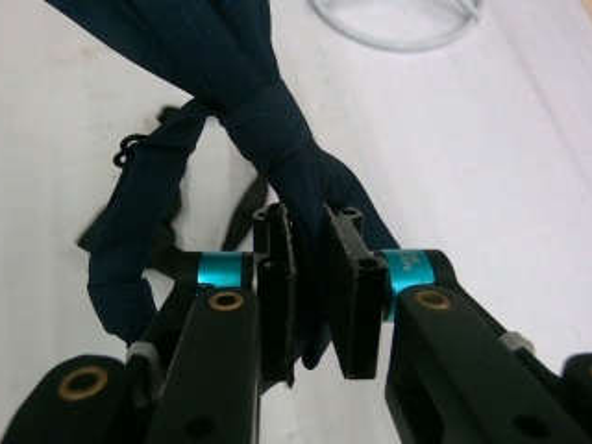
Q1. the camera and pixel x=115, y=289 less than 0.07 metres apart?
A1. Nope

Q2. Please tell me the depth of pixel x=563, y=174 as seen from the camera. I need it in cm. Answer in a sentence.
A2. The range from the camera to pixel x=563, y=174 is 26.0 centimetres.

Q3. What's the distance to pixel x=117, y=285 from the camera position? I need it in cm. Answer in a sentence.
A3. The distance from the camera to pixel x=117, y=285 is 10.6 centimetres.

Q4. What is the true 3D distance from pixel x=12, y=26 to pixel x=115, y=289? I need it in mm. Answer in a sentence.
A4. Taking depth into account, pixel x=12, y=26 and pixel x=115, y=289 are 262 millimetres apart.

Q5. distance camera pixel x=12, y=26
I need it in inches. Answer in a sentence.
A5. In this image, the depth of pixel x=12, y=26 is roughly 10.2 inches.

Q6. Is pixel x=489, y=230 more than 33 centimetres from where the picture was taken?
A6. Nope

